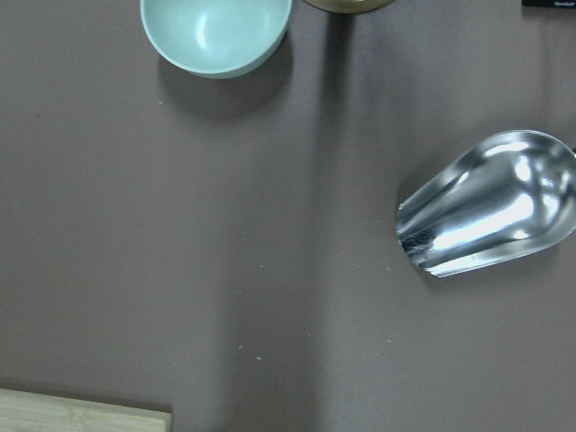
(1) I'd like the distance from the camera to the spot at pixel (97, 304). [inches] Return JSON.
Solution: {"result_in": 16.7}
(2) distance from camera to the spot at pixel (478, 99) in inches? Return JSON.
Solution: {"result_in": 15.6}
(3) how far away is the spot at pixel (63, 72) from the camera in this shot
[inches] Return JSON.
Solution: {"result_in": 17.7}
